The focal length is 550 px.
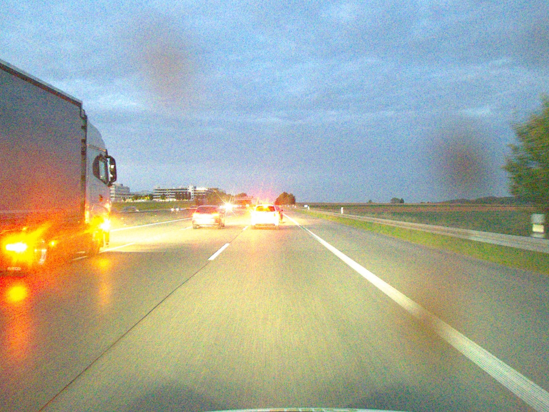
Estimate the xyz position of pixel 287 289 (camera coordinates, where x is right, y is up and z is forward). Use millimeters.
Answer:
(235, -1435, 9960)

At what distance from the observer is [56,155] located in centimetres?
1279

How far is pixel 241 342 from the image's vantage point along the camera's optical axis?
6187 millimetres

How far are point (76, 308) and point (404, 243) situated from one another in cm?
1620

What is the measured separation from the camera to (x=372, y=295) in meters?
9.33

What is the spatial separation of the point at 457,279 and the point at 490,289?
4.51 feet

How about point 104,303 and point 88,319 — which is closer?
point 88,319

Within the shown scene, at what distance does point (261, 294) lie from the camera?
956cm

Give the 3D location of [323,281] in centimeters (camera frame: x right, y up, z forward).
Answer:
(98, -144, 1105)

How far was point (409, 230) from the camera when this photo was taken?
25101mm

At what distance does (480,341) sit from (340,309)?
2298 millimetres

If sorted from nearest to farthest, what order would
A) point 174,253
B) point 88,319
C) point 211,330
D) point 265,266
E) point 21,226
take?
point 211,330 → point 88,319 → point 21,226 → point 265,266 → point 174,253

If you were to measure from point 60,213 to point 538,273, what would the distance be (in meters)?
11.2

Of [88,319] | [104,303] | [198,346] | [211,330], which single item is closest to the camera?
[198,346]

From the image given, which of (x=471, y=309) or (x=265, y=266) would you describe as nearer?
(x=471, y=309)

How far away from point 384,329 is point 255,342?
1.73m

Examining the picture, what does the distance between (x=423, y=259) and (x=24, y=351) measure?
11993 millimetres

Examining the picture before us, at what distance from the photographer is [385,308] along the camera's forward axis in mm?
8264

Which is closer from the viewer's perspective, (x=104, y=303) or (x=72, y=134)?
(x=104, y=303)

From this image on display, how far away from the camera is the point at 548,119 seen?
1848cm

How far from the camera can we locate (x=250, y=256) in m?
16.4

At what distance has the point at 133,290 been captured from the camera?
32.6 ft

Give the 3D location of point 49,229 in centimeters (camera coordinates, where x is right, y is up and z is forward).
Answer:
(-560, -56, 1390)
